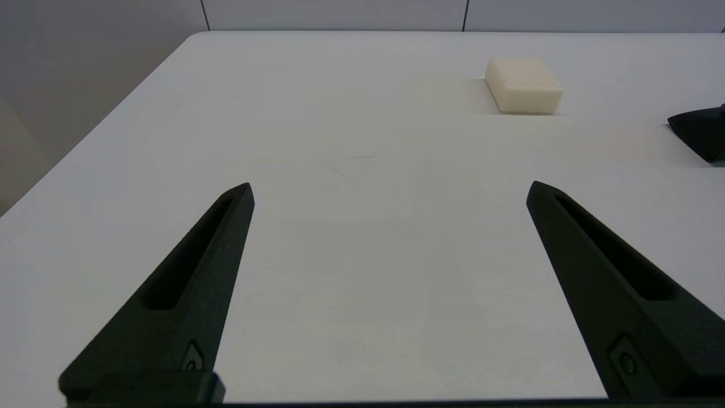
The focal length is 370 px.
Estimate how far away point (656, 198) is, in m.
0.29
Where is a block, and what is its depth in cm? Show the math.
Location: (524, 86)
Endpoints: (488, 84), (560, 86)
Apparent size = √((560 - 488)² + (86 - 84)²) = 72 px
Actual size ≈ 7.4 cm
Distance from the camera = focal length · actual size / apparent size = 370 · 7.4 / 72 = 38.0 cm
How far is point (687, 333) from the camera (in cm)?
6.7
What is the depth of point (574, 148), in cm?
34.0
